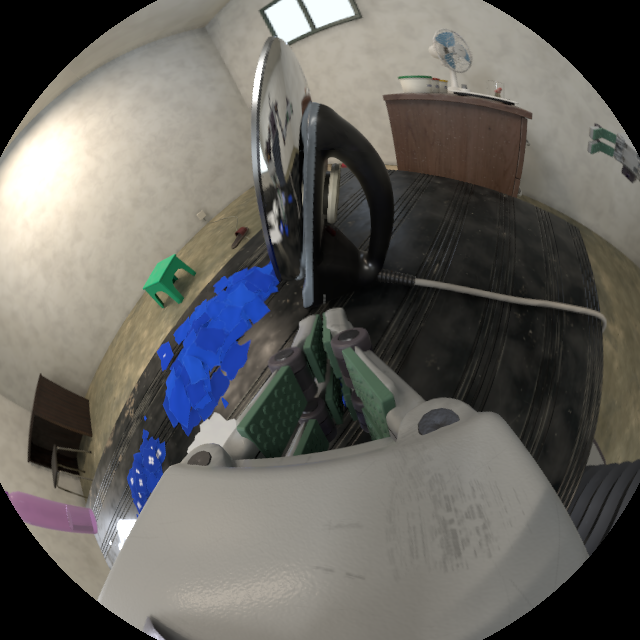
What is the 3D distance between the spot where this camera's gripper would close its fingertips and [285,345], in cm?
11.9

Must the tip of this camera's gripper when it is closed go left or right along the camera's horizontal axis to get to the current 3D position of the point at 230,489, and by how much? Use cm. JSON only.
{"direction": "left", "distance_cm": 2.5}

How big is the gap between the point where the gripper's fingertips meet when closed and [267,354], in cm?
12.9

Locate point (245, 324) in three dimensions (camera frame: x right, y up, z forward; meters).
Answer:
(-0.096, -0.006, 0.266)

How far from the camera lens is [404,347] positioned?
0.193 m

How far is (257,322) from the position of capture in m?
0.266

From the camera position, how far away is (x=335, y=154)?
0.122 metres

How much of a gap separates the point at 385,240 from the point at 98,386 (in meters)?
2.935

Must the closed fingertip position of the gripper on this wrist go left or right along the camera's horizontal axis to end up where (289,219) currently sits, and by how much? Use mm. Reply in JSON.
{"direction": "left", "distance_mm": 30}

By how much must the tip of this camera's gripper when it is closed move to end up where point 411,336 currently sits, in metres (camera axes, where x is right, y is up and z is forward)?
(0.080, 0.007, 0.070)

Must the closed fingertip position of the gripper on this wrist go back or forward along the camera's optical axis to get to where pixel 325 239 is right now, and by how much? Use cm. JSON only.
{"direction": "forward", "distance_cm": 6.8}

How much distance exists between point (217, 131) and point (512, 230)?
9.942ft

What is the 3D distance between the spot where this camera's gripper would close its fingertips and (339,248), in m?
0.125

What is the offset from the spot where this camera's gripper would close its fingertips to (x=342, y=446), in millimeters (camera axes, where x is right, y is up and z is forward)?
(11, -85, 36)

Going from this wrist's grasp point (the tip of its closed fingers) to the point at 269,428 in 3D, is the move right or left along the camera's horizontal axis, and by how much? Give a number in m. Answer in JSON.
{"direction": "left", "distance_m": 0.024}

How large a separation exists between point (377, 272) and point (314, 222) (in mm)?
98

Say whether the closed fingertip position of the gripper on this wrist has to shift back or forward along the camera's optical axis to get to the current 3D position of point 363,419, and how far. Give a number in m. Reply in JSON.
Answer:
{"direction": "back", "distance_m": 0.034}

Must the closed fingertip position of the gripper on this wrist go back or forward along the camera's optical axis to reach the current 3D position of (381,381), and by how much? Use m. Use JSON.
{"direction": "back", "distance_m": 0.073}

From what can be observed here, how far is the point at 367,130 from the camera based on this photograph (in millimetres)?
1496

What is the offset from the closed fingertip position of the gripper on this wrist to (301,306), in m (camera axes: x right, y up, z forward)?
(-0.030, 0.039, 0.131)
